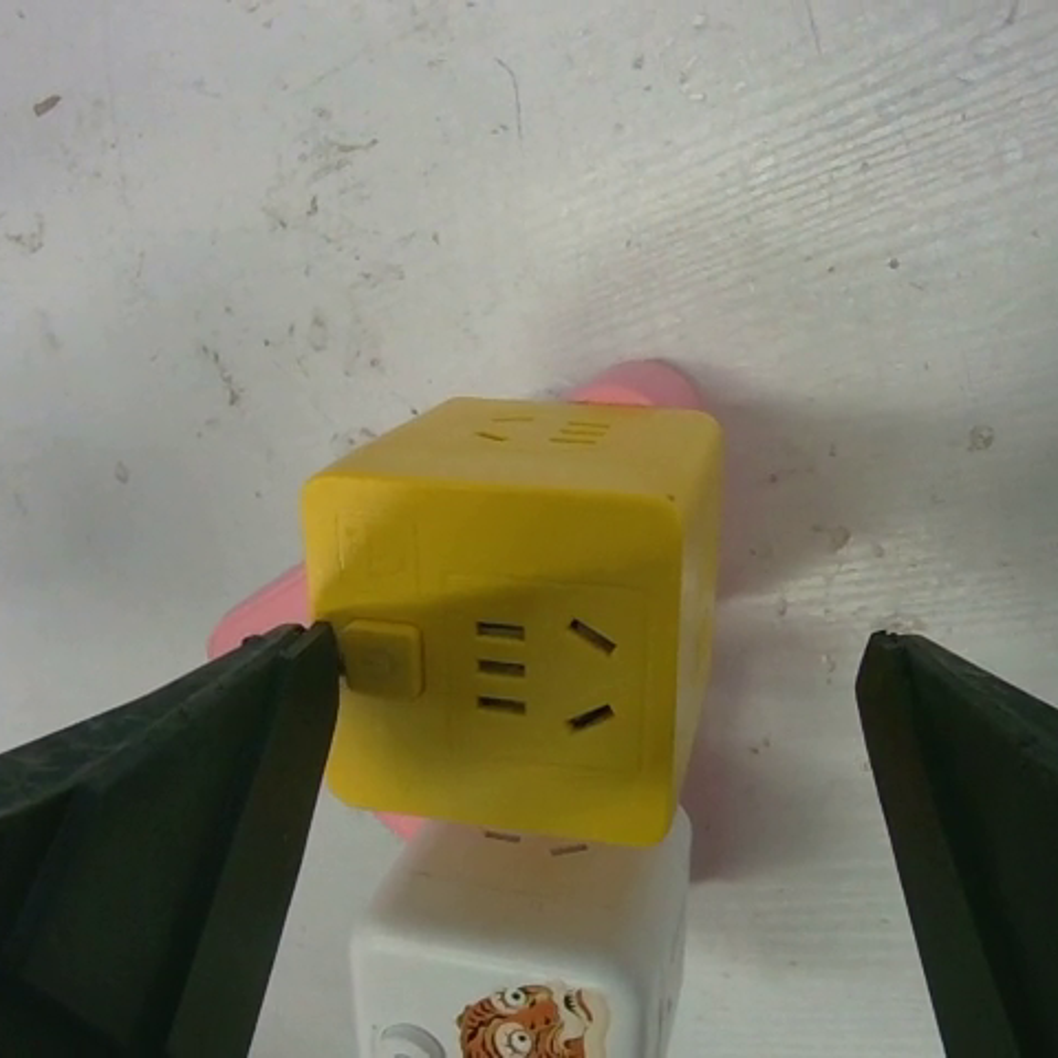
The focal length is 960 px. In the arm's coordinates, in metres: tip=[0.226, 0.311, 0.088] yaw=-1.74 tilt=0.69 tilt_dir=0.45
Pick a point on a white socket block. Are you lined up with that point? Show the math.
White socket block: pixel (516, 937)
Going straight down, the gripper lands at: (597, 644)
Error right in the picture ≈ -0.012 m
Error up in the picture ≈ -0.058 m
Picture right, in the arm's axes = (cos(yaw), sin(yaw)) = (cos(-1.74), sin(-1.74)) = (-0.168, -0.986)
Picture up, in the arm's axes = (-sin(yaw), cos(yaw)) = (0.986, -0.168)
Move = error right × picture right + error up × picture up = -0.012 × (-0.168, -0.986) + (-0.058) × (0.986, -0.168) = (-0.055, 0.022) m
New position = tip + move = (0.226, 0.311) + (-0.055, 0.022) = (0.171, 0.333) m
Distance to move = √((-0.055)² + 0.022²) = 0.059 m
Lined up (within 0.02 m)? 0.059 ≥ 0.02, so no
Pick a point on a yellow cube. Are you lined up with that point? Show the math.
Yellow cube: pixel (516, 523)
Going straight down, the gripper lands at: (597, 644)
Error right in the picture ≈ -0.008 m
Error up in the picture ≈ 0.021 m
Picture right, in the arm's axes = (cos(yaw), sin(yaw)) = (cos(-1.74), sin(-1.74)) = (-0.168, -0.986)
Picture up, in the arm's axes = (-sin(yaw), cos(yaw)) = (0.986, -0.168)
Move = error right × picture right + error up × picture up = -0.008 × (-0.168, -0.986) + 0.021 × (0.986, -0.168) = (0.022, 0.004) m
New position = tip + move = (0.226, 0.311) + (0.022, 0.004) = (0.248, 0.315) m
Distance to move = √(0.022² + 0.004²) = 0.022 m
Lined up (within 0.02 m)? 0.022 ≥ 0.02, so no
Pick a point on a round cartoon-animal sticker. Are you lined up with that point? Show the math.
Round cartoon-animal sticker: pixel (567, 1012)
Going straight down, the gripper lands at: (597, 644)
Error right in the picture ≈ -0.002 m
Error up in the picture ≈ -0.069 m
Picture right, in the arm's axes = (cos(yaw), sin(yaw)) = (cos(-1.74), sin(-1.74)) = (-0.168, -0.986)
Picture up, in the arm's axes = (-sin(yaw), cos(yaw)) = (0.986, -0.168)
Move = error right × picture right + error up × picture up = -0.002 × (-0.168, -0.986) + (-0.069) × (0.986, -0.168) = (-0.068, 0.014) m
New position = tip + move = (0.226, 0.311) + (-0.068, 0.014) = (0.158, 0.325) m
Distance to move = √((-0.068)² + 0.014²) = 0.069 m
Lined up (within 0.02 m)? 0.069 ≥ 0.02, so no
